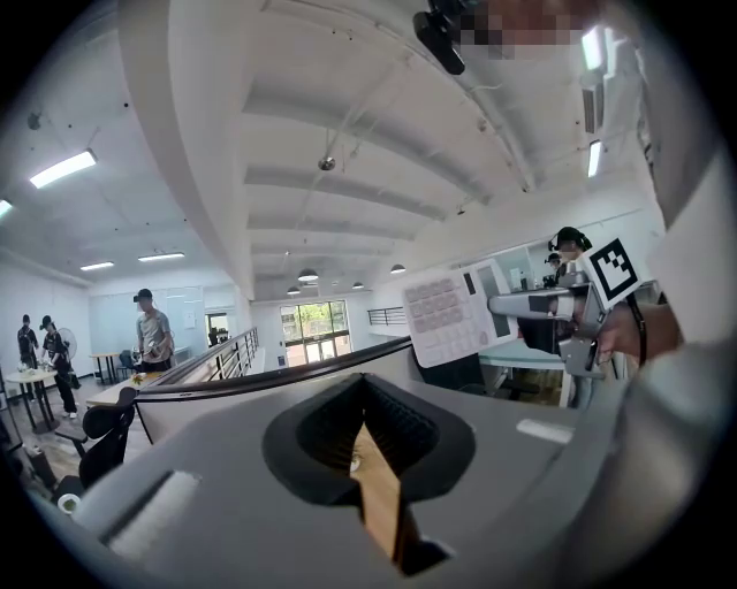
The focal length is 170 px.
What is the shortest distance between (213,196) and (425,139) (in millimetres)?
3030

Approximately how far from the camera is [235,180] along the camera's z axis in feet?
6.26

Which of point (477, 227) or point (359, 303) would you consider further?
point (359, 303)

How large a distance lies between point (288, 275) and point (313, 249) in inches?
73.15

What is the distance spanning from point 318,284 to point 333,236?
2272 mm

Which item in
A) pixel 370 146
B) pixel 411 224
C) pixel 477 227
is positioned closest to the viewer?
pixel 370 146

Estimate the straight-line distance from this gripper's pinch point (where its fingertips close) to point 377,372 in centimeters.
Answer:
79.1

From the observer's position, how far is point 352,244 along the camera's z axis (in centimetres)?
595.4

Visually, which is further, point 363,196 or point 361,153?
point 363,196

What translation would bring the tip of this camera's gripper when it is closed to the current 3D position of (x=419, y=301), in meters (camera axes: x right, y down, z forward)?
(0.067, -0.038, 0.122)

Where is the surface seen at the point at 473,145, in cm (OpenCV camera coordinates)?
(191.6, -257.2, 222.2)

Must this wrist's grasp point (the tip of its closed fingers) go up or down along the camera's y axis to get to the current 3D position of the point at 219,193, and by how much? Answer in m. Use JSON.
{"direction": "up", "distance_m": 1.047}

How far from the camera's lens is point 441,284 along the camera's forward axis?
22.9 cm

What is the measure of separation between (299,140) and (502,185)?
4.70m

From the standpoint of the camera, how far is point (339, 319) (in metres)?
6.95

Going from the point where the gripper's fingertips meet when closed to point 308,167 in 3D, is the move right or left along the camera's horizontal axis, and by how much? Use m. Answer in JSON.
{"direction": "left", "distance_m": 1.031}

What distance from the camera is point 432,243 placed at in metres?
5.67

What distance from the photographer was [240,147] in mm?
1742

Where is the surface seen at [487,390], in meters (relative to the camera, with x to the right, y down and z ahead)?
(0.754, 0.617, 0.853)

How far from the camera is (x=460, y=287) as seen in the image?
224 mm

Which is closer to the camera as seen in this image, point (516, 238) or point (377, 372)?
point (377, 372)

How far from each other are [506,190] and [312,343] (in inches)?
319.73

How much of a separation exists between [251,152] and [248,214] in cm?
179.7

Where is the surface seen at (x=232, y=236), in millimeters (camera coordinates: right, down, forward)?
(-1981, -812, 2152)

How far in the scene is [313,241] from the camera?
5.21 metres

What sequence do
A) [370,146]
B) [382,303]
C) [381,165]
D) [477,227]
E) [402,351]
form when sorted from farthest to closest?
1. [382,303]
2. [477,227]
3. [381,165]
4. [370,146]
5. [402,351]

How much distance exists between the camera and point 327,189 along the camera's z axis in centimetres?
318.3
